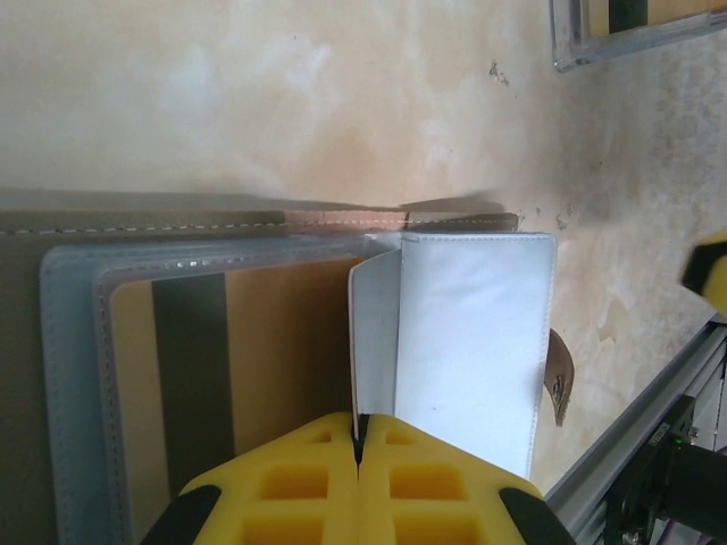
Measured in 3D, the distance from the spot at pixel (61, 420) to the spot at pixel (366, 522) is 2.2in.
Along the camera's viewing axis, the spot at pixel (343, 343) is 4.7in out.
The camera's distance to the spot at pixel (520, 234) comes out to 5.3in.
